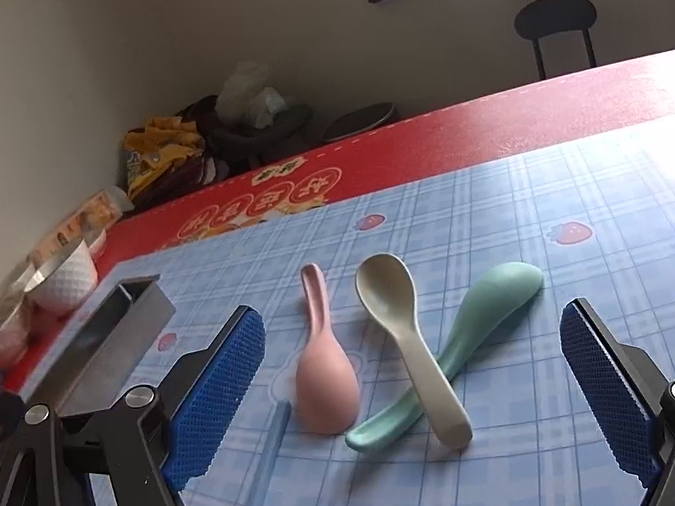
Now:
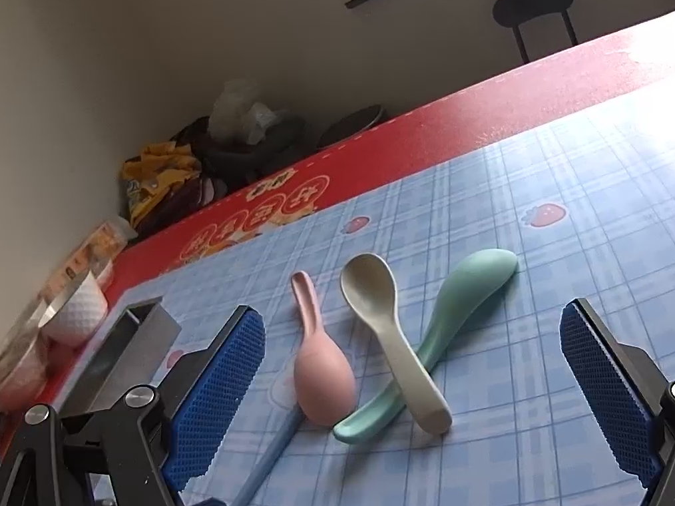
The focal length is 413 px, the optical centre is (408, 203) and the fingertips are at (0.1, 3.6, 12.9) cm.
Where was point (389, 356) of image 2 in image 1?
[409, 364]
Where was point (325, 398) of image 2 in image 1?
[332, 403]
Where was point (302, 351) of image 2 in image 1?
[308, 350]
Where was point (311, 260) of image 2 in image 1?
[321, 254]
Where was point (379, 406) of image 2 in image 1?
[394, 415]
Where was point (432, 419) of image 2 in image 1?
[452, 432]
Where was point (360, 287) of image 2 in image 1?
[376, 288]
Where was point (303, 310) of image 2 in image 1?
[312, 305]
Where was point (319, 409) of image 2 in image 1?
[324, 413]
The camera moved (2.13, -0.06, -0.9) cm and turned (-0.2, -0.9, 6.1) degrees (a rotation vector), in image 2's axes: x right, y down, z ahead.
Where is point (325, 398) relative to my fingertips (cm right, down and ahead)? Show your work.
In image 1: (332, 403)
Lens distortion: too large to triangulate
Estimated depth ~ 20.3 cm
Right of the camera ~ -4.5 cm
Down from the camera ~ 10.6 cm
From the fingertips = (right, down, depth) - fingertips = (-4.5, 10.6, 20.3) - (0.1, 3.6, 12.9) = (-4.6, 7.0, 7.4) cm
Between the fingers? no
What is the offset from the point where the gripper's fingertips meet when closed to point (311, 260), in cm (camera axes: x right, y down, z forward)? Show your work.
In image 1: (321, 254)
Lens distortion: small
Corrected for the turn = (321, 254) rotated by (0.2, 0.9, -6.1) degrees = (334, 261)
Shift in x = 334 - 311 = 23 px
Pixels from centre = 334 - 408 = -74 px
Depth = (focal length * move right - pixels from centre * move ahead) / shift = (413 * 2.13 - (-74) * (-0.9)) / 23 = (879.69 - 66.6) / 23 = 813.09 / 23 = 35.4 cm
Right of the camera ~ -8.5 cm
Down from the camera ~ 5.0 cm
From the fingertips = (right, down, depth) - fingertips = (-8.5, 5.0, 35.4) - (0.1, 3.6, 12.9) = (-8.6, 1.4, 22.5) cm
Between the fingers? no
